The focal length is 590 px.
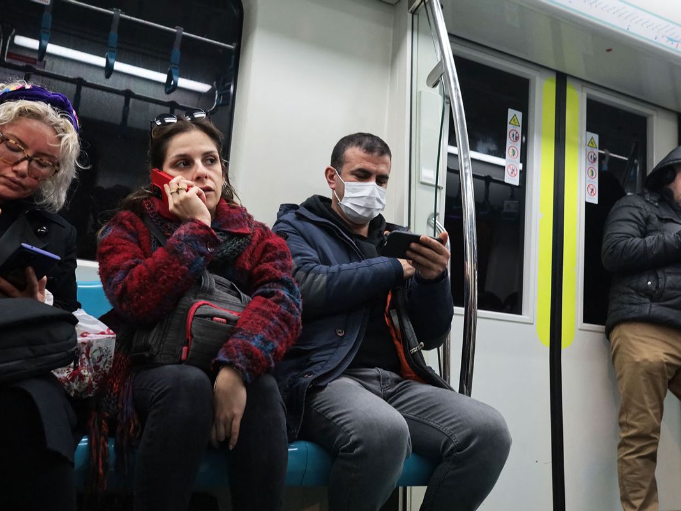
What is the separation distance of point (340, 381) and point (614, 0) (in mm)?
2673

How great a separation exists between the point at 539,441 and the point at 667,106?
2.45m

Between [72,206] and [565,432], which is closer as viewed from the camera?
[72,206]

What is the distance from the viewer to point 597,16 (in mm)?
3102

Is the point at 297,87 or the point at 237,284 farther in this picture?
the point at 297,87

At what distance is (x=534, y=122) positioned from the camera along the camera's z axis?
3.58 metres

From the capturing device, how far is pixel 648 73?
354cm

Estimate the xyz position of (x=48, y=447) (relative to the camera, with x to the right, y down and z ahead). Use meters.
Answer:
(-0.57, 0.37, 1.17)

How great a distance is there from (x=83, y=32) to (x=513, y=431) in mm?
2840

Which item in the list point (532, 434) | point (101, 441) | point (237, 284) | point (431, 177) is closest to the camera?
point (101, 441)

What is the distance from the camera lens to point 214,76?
9.42ft

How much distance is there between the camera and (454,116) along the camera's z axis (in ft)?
7.01

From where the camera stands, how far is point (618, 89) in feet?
12.4

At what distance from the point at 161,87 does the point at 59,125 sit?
1.16 metres

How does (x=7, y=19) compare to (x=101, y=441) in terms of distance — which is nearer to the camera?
(x=101, y=441)

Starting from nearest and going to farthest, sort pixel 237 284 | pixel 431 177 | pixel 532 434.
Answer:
pixel 237 284, pixel 431 177, pixel 532 434

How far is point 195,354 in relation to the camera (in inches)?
57.6

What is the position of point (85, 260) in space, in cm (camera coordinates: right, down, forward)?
(-103, 2, 243)

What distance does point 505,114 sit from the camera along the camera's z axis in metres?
3.59

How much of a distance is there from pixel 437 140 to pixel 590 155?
6.21 ft

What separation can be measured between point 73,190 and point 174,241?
126cm

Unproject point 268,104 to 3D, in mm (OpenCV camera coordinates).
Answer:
(-328, -688, 2710)

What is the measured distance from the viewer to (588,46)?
130 inches
